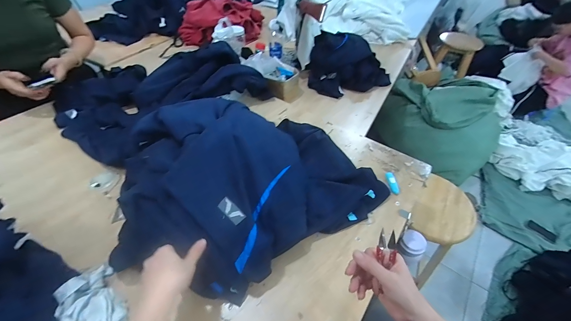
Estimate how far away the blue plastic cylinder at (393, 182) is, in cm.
67.7
